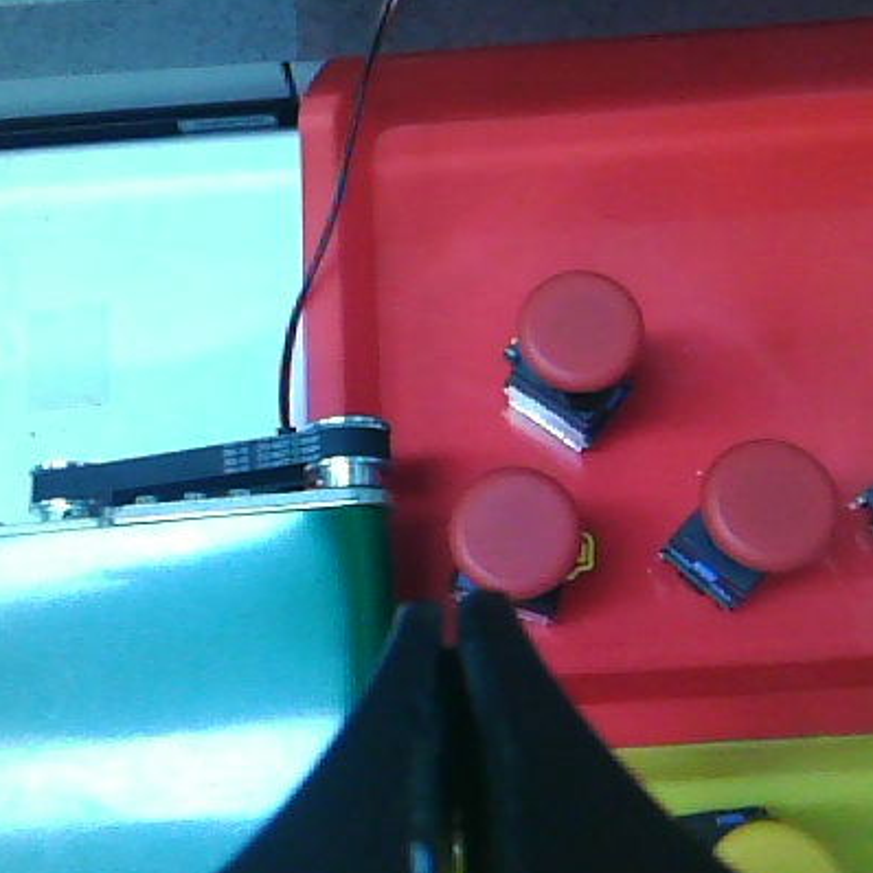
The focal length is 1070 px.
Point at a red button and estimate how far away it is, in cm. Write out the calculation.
Pixel: (512, 534)
Endpoints: (450, 533), (580, 533)
Apparent size = 580 - 450 = 130 px
True size ~ 3.6 cm
Distance = focal length * true size / apparent size = 1070 * 3.6 / 130 = 29.6 cm
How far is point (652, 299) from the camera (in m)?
0.402
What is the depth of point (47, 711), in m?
0.299
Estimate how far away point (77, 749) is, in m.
0.296
